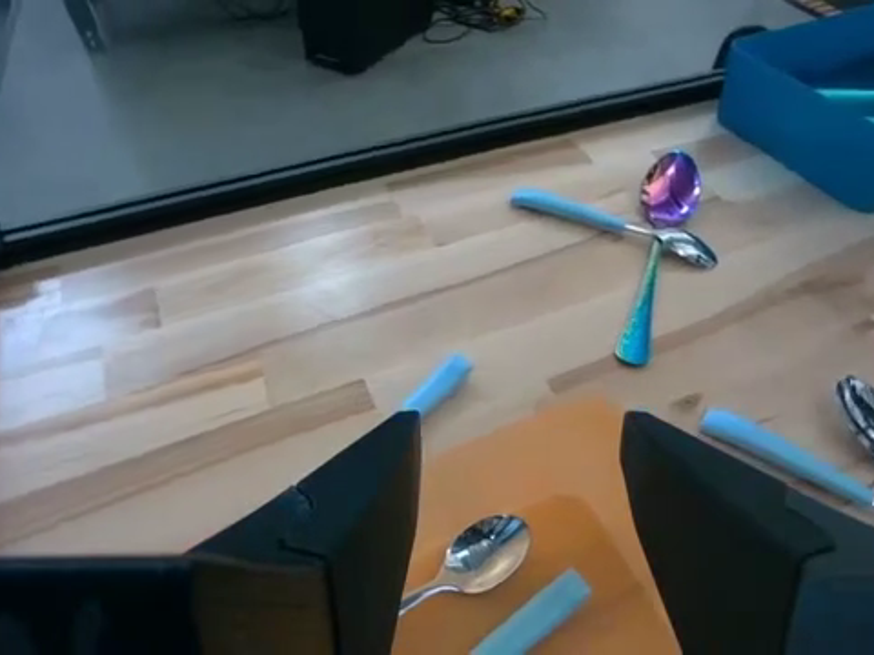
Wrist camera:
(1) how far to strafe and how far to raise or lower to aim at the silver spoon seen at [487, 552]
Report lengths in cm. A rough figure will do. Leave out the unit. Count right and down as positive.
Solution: [0, 13]
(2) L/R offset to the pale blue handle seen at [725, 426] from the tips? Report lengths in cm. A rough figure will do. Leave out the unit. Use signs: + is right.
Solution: 13
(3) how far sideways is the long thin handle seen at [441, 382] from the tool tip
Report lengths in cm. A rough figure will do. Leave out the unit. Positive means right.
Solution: -3
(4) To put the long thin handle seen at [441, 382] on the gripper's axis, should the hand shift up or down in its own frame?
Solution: down
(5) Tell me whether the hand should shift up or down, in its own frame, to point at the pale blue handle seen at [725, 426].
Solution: down
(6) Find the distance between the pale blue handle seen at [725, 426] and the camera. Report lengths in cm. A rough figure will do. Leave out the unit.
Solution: 32
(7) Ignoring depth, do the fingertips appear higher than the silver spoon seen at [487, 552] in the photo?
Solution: yes
